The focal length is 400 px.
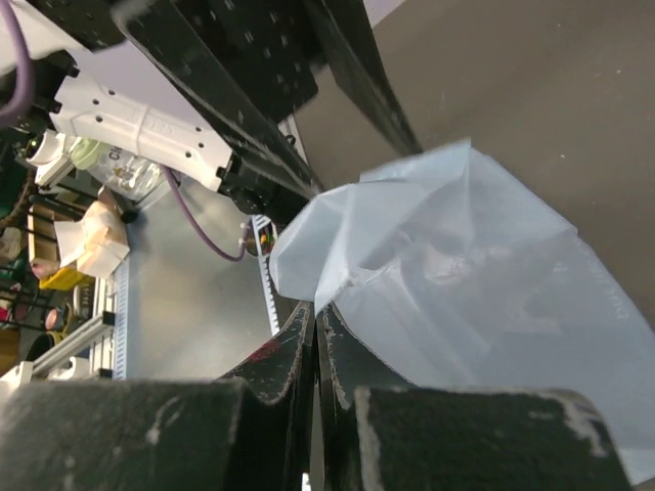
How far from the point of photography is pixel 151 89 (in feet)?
2.370

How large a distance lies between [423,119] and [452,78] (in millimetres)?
68

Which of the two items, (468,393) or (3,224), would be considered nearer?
(468,393)

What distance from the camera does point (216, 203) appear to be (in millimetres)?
751

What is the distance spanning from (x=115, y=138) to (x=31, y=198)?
1.969m

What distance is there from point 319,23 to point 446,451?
196mm

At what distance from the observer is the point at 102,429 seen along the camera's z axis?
3.1 centimetres

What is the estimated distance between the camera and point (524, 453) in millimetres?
30

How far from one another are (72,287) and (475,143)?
2650mm

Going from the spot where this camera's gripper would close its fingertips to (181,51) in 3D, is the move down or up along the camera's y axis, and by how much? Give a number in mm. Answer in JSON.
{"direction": "up", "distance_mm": 98}

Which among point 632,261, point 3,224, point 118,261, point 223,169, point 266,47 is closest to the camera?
point 266,47

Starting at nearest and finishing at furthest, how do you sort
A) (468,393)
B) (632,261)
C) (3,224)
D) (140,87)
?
1. (468,393)
2. (632,261)
3. (140,87)
4. (3,224)

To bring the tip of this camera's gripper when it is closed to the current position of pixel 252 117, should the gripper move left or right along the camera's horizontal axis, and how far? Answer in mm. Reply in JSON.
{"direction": "left", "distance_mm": 29}

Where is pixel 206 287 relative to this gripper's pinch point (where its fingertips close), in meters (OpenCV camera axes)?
(-0.201, 0.046, 0.528)

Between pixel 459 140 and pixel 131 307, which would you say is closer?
pixel 459 140

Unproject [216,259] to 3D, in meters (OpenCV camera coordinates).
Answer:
(-0.191, 0.018, 0.689)

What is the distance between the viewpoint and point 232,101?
0.172m

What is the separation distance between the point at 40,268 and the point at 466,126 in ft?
8.424

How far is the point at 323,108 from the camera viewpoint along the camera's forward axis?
67.6cm

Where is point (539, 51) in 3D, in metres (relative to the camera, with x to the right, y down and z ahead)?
(0.258, -0.240, 0.482)

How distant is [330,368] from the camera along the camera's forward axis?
3.29 inches

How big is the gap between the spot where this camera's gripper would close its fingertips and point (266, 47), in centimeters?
12.8

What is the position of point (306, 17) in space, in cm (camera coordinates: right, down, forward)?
(-1.0, -11.2, 19.3)

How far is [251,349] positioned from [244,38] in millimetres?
462

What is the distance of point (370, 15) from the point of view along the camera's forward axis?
2.212 feet

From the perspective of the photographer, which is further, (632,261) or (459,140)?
(459,140)

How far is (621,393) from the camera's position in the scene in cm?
32.8
